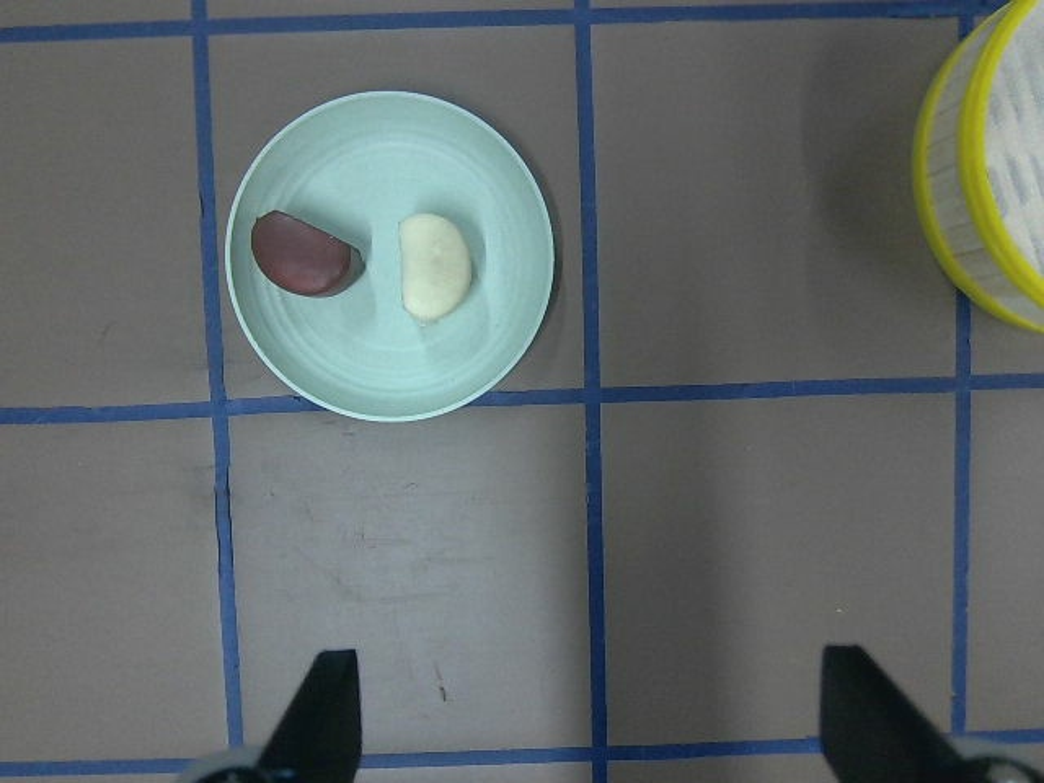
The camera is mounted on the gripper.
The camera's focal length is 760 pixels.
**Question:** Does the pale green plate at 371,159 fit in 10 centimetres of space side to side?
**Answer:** Nope

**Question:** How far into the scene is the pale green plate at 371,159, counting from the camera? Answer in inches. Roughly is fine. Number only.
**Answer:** 19

